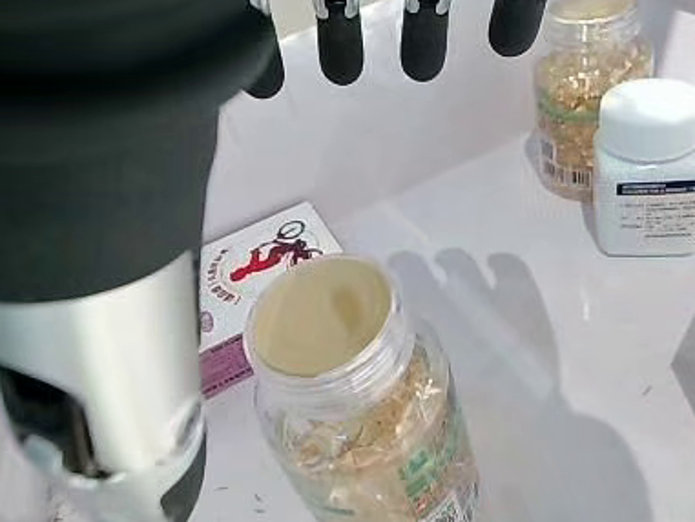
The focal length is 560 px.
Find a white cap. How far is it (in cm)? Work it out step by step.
Location: (652, 115)
Opposite edges: (650, 79), (650, 161)
Apparent size = 161 - 79 = 82 px
True size ≈ 3.6 cm
Depth = focal length × true size / apparent size = 560 × 3.6 / 82 = 24.6 cm
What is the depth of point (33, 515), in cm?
21.0
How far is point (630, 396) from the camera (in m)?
0.203
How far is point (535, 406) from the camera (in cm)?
20.7
